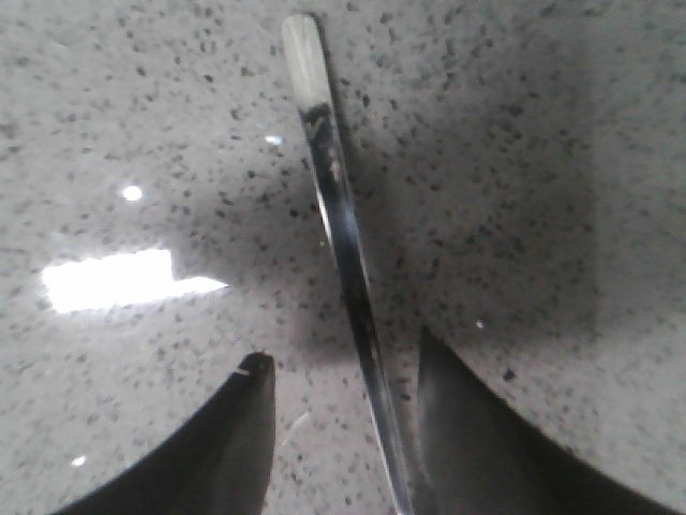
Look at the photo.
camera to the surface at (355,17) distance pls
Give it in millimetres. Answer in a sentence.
The range from the camera to the surface at (355,17) is 126 mm.
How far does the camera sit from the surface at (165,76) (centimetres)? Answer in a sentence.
Along the camera's viewing axis, the surface at (165,76) is 12.9 cm out.
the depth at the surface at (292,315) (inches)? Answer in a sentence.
The z-distance from the camera to the surface at (292,315) is 5.7 in.
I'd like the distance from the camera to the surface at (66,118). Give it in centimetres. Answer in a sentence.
The camera is separated from the surface at (66,118) by 13.1 cm.
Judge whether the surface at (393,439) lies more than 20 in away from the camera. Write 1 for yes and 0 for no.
0
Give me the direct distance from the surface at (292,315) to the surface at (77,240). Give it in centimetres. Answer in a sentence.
Between the surface at (292,315) and the surface at (77,240), the distance is 5.9 cm.
